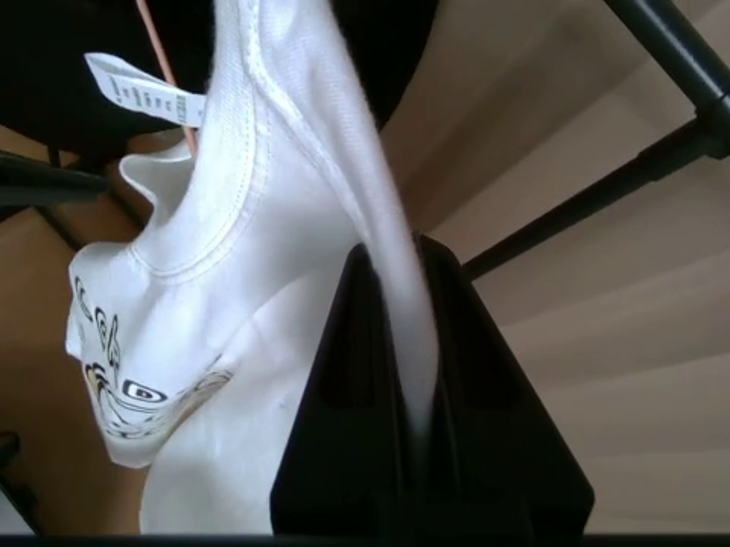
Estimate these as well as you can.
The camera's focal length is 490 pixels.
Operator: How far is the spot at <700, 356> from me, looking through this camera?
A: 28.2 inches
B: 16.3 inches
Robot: A
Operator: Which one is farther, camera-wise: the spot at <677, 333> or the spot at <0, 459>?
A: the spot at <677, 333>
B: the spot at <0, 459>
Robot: B
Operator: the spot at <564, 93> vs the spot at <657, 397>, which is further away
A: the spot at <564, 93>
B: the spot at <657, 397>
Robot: B
